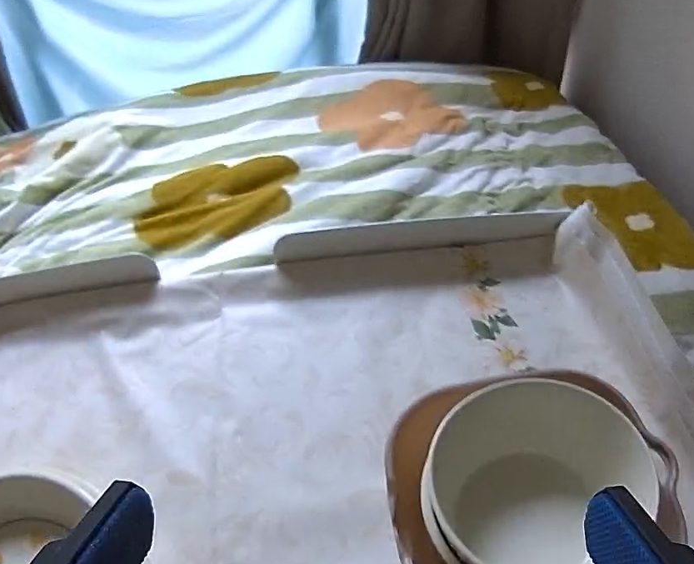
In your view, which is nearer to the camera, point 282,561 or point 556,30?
point 282,561

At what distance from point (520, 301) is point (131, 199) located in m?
0.781

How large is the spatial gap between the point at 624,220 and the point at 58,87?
1.711 m

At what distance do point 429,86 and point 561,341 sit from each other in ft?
3.261

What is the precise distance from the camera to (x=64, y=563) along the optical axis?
0.072 meters

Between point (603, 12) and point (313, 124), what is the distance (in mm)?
816

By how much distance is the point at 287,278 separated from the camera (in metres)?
0.453

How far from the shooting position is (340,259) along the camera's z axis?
1.533ft

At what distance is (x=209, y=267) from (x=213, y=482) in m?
0.501

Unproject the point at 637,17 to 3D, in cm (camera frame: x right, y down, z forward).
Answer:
(64.2, -63.0, 91.9)

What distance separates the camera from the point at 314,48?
1.569m

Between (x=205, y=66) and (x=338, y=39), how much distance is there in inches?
17.24

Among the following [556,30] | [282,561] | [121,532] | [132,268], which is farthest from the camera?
[556,30]

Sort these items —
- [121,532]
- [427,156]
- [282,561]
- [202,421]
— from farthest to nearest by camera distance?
[427,156] → [202,421] → [282,561] → [121,532]

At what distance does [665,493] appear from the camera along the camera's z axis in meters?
0.212

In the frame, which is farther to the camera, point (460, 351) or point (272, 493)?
point (460, 351)

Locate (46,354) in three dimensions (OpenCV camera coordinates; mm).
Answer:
(-272, 57, 400)

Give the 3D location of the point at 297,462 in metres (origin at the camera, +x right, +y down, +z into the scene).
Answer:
(-0.034, 0.120, 0.326)

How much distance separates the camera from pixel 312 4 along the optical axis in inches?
58.04

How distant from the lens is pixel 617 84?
3.488ft

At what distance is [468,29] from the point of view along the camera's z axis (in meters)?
1.395

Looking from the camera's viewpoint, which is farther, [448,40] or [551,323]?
[448,40]

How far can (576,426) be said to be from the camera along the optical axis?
0.819 ft
